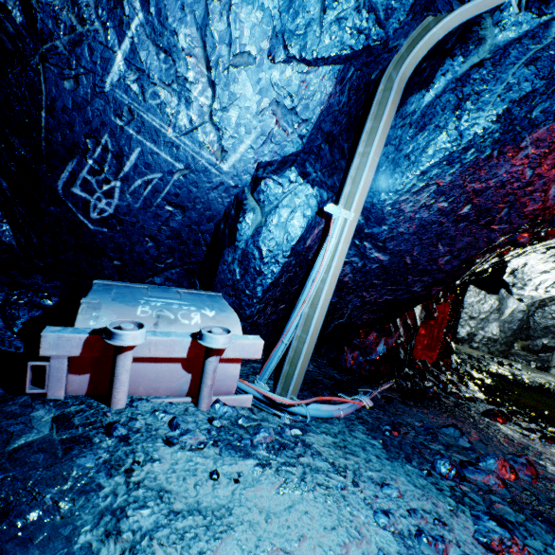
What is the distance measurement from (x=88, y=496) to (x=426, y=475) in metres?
2.33

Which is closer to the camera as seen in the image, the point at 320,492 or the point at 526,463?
the point at 320,492

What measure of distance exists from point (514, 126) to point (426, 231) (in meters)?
1.14

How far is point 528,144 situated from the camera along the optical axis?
257cm

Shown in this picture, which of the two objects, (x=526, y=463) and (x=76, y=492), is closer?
(x=76, y=492)

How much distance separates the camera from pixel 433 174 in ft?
9.25

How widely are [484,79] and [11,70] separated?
394cm

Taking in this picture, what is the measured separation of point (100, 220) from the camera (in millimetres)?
3310

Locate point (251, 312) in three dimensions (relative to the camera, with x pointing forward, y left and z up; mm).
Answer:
(3599, 314, -412)

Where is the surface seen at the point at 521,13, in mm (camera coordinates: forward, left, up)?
(2198, -1737, 1881)

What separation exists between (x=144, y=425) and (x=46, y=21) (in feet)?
10.2

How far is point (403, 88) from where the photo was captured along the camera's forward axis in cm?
296

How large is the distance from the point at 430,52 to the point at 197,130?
2295mm

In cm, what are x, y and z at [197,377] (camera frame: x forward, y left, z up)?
(256, 68, -85)

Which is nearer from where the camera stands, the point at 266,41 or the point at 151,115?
the point at 266,41

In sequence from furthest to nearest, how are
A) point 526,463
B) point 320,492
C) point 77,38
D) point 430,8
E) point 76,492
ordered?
1. point 526,463
2. point 430,8
3. point 77,38
4. point 320,492
5. point 76,492

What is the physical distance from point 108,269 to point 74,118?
1.68 m

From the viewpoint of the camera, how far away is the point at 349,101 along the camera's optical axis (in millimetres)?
3155

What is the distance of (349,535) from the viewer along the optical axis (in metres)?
1.59

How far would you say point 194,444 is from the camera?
6.56 ft

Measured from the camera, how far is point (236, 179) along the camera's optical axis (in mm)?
3329

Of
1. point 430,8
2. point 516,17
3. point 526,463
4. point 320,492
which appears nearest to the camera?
point 320,492

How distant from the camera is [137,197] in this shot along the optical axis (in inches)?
127
